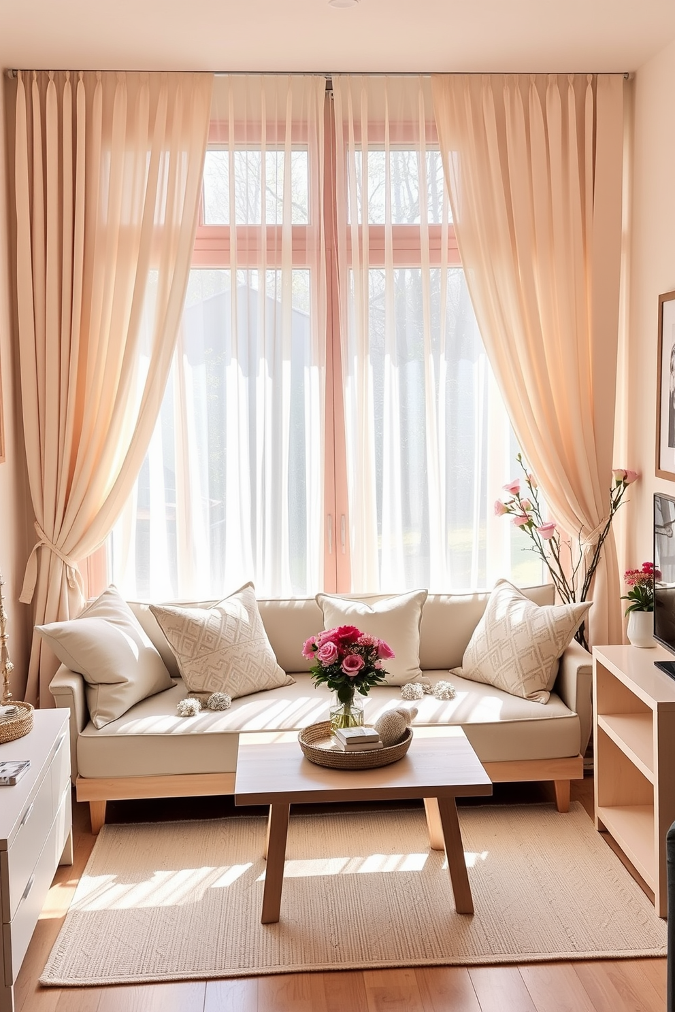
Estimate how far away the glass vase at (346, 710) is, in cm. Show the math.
Opposite edges: (336, 692), (336, 734)
True span ≈ 13.7 cm
Span in pixels = 734 - 692 = 42 px
Focal length ≈ 930 px
Distance from the camera = focal length × true span / span in pixels = 930 × 13.7 / 42 = 303.4 cm
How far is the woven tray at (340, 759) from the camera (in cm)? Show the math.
Opposite edges: (297, 740), (408, 749)
True span ≈ 33.7 cm
Span in pixels = √((408 - 297)² + (749 - 740)²) = 111 px
Distance from the camera = focal length × true span / span in pixels = 930 × 33.7 / 111 = 282.4 cm
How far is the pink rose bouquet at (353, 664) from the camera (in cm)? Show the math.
Opposite edges: (302, 653), (394, 654)
True span ≈ 29.0 cm
Span in pixels = √((394 - 302)² + (654 - 653)²) = 92 px
Distance from the camera = focal length × true span / span in pixels = 930 × 29.0 / 92 = 293.2 cm
